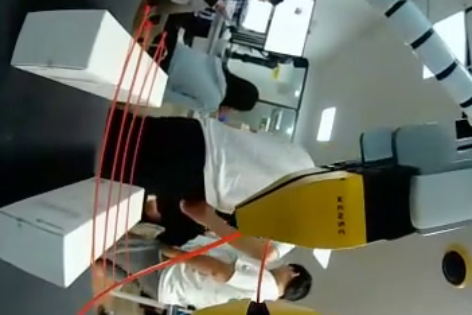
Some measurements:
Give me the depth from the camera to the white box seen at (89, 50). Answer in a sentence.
The z-distance from the camera to the white box seen at (89, 50) is 20.1cm.

